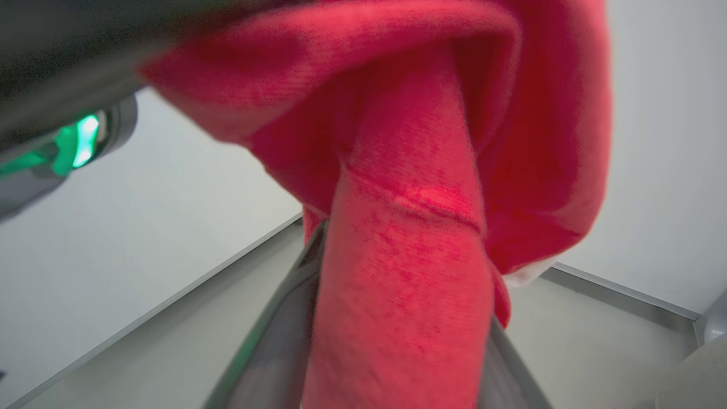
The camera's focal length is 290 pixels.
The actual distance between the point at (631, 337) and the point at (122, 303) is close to 99 centimeters.
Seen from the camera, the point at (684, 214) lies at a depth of 47 centimeters.
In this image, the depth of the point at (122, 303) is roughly 51 centimeters.
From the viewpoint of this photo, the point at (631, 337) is 57 centimeters away.
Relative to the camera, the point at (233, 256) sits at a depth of 68 centimeters.
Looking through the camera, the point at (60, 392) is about 51 centimeters away.
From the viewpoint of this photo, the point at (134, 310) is 54 centimeters away.
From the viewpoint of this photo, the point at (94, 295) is 47 centimeters away.
